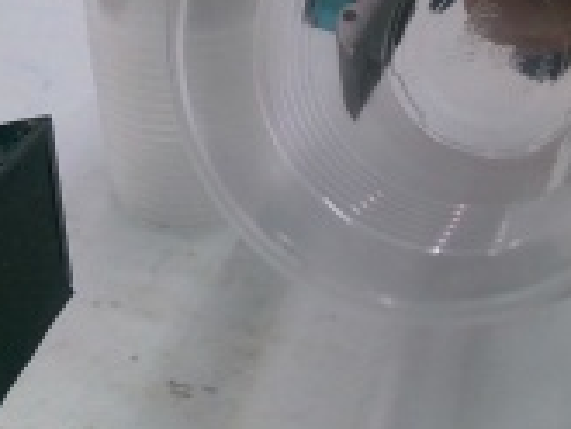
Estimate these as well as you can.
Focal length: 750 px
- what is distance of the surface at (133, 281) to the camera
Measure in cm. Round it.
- About 29 cm
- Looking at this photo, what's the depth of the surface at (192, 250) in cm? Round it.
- About 31 cm
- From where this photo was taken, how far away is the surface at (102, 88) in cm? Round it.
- About 29 cm
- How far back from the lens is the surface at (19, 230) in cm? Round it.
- About 9 cm
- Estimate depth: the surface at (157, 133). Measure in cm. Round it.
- About 29 cm
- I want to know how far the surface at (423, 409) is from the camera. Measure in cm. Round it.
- About 25 cm
